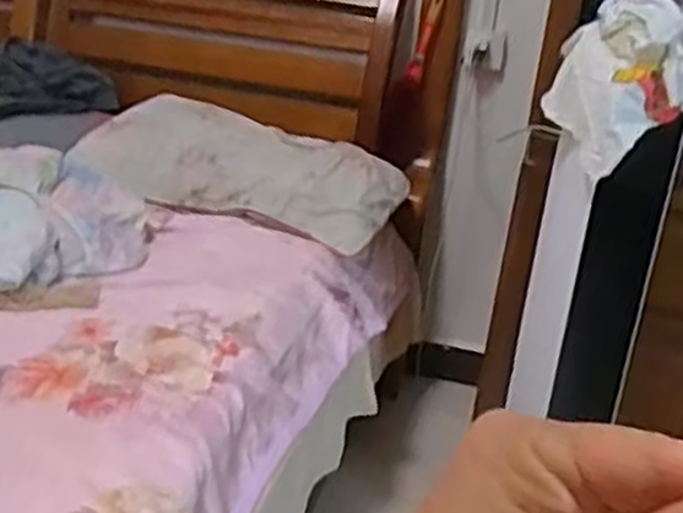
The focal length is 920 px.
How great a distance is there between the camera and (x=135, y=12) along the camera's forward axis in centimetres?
217.4

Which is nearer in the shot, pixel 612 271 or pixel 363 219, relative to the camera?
pixel 612 271

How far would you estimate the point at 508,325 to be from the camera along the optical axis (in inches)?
62.97

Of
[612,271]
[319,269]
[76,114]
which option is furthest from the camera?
[76,114]

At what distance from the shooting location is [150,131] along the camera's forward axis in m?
1.949

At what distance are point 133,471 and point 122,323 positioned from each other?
369 millimetres

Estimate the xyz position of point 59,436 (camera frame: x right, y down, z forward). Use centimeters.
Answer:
(-32.8, 20.9, 107.2)

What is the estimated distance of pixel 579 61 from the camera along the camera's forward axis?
52.40 inches

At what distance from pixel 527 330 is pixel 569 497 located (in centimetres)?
132.1

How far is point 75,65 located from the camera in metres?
2.147

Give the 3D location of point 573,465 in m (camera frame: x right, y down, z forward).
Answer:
(0.061, 0.055, 0.240)

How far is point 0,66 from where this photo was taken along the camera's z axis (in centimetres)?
203.8

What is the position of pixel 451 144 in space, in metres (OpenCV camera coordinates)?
(0.252, -0.256, 2.089)

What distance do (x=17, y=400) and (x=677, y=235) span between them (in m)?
1.027

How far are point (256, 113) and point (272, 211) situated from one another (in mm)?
426

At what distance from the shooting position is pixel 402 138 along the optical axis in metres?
2.062

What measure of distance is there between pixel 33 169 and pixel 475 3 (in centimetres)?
100.4

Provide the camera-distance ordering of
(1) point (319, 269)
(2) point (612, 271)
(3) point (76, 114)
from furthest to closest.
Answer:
(3) point (76, 114), (1) point (319, 269), (2) point (612, 271)

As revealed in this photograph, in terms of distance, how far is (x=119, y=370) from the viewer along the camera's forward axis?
4.088 feet

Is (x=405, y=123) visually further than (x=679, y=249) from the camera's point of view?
Yes

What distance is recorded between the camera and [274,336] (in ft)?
4.672

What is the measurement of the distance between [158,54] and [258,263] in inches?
31.33

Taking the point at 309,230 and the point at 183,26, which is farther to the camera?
the point at 183,26
